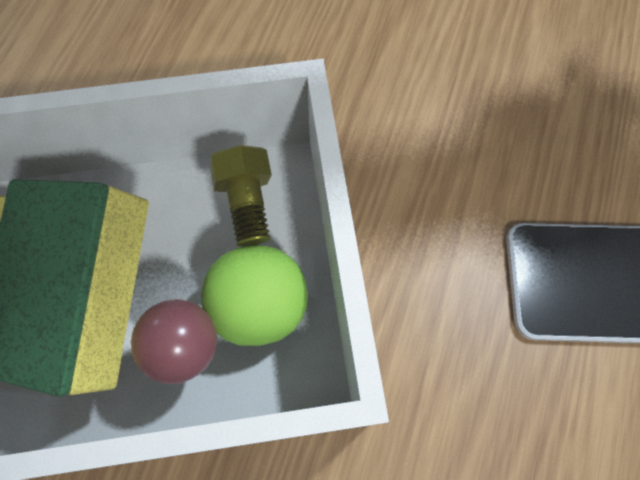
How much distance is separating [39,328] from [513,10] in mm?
396

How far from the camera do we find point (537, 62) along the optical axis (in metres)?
0.383

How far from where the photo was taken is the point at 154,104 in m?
0.293

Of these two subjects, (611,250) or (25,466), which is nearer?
(25,466)

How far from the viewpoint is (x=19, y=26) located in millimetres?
396

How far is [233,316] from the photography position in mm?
262

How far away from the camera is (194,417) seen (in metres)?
0.296

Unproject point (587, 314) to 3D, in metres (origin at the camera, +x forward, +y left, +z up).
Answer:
(0.310, -0.164, -0.046)

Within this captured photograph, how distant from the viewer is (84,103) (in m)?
0.284

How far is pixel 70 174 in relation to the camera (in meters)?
0.349

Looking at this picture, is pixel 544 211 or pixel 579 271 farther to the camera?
pixel 544 211

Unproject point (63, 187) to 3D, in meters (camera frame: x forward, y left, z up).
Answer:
(0.250, 0.126, 0.026)

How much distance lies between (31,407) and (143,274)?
0.324 feet

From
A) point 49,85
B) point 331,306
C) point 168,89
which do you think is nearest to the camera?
point 168,89

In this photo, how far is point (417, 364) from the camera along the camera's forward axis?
309 millimetres

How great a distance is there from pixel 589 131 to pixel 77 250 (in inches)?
13.44

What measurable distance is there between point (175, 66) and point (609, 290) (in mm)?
338
